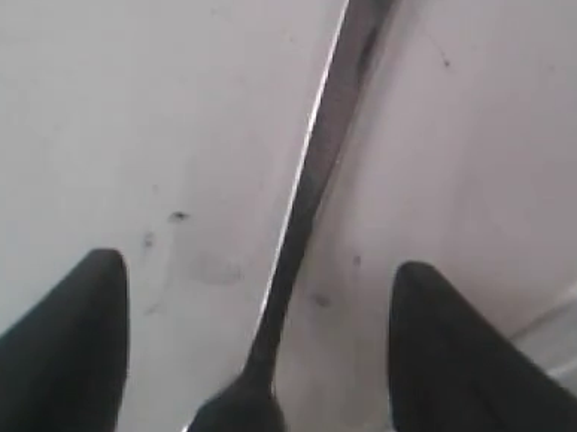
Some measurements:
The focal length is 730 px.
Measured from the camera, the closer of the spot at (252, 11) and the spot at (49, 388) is the spot at (49, 388).
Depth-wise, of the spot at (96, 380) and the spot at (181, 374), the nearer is the spot at (96, 380).
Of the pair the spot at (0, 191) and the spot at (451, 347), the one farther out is the spot at (0, 191).
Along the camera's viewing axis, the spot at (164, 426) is 158 millimeters out.
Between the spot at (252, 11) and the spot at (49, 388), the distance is 91 millimeters.
